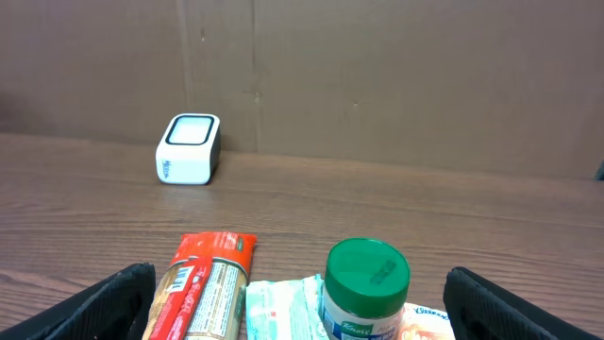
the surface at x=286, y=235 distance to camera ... 402 mm
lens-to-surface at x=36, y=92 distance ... 678 mm
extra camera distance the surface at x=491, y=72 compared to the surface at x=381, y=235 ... 115 mm
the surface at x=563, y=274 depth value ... 345 mm
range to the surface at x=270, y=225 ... 421 mm
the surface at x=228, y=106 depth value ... 619 mm
